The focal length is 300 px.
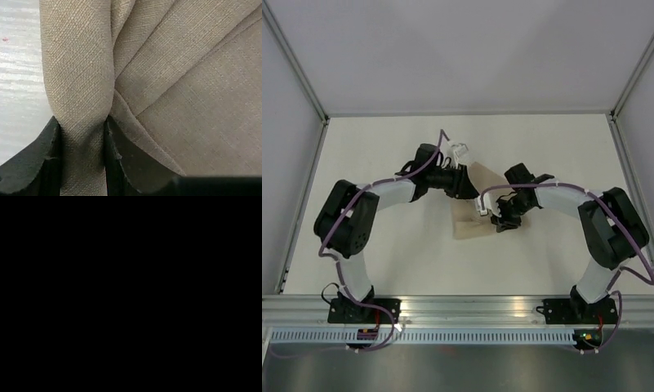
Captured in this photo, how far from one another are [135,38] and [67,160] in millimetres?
67

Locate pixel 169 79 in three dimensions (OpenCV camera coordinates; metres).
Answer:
(0.019, -0.009, 0.151)

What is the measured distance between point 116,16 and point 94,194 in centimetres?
8.9

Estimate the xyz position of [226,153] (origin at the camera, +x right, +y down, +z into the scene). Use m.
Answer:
(0.050, 0.029, 0.168)

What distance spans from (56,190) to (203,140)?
0.086 meters

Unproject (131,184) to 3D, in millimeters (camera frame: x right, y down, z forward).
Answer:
(0, 21, 74)

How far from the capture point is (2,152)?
154 millimetres

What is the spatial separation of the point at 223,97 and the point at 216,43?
0.093 ft

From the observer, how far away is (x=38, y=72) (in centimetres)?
14.6

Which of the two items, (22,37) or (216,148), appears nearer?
(22,37)

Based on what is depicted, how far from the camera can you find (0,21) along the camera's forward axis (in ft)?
0.450

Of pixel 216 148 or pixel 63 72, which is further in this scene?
pixel 216 148

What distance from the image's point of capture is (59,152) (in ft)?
0.402

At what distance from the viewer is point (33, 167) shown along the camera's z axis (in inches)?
3.39

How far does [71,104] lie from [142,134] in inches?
1.65

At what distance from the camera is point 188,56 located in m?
0.149

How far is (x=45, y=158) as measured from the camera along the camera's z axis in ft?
0.308

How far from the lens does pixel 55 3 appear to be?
0.124m

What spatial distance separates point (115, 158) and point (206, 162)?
84mm

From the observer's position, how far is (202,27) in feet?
0.480

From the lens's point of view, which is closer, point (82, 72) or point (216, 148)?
point (82, 72)
